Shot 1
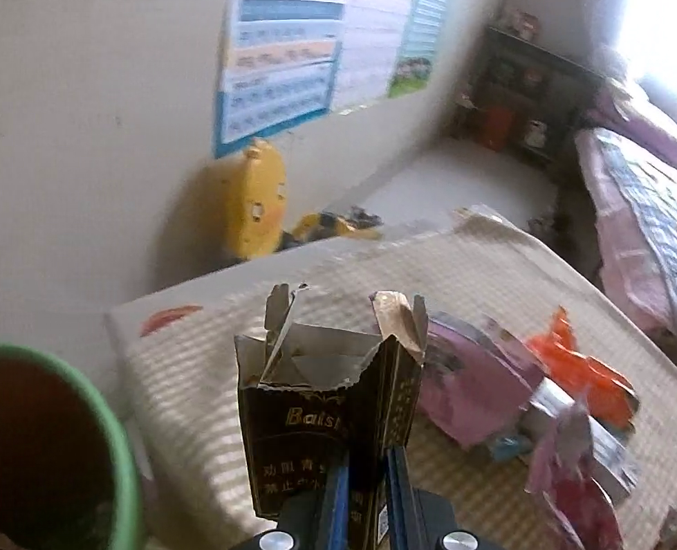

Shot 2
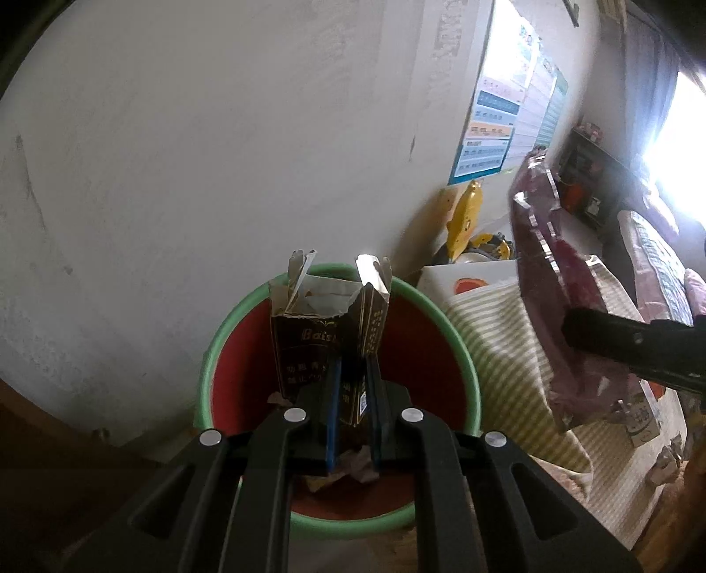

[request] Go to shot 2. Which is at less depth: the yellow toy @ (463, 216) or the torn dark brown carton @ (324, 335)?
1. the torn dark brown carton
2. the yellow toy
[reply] 1
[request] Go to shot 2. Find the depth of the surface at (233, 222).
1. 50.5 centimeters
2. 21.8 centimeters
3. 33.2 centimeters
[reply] 3
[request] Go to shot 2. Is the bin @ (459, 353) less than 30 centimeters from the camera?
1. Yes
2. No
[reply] 1
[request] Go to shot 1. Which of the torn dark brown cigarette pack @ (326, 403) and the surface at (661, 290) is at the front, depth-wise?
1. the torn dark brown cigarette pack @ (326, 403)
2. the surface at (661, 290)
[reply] 1
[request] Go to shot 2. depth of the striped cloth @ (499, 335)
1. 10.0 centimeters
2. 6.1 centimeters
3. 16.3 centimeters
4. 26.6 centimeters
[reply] 4
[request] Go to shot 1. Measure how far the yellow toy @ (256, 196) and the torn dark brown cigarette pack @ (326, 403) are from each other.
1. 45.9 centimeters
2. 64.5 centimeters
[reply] 2
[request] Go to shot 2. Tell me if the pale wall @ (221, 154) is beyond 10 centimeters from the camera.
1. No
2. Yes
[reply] 2
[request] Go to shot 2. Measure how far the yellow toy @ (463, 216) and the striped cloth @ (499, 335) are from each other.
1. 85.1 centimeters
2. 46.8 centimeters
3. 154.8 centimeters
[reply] 2
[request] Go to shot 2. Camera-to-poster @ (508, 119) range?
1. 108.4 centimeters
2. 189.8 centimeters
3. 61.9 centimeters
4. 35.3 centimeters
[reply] 3
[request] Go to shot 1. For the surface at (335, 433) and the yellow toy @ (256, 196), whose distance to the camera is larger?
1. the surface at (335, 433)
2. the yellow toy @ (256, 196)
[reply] 2
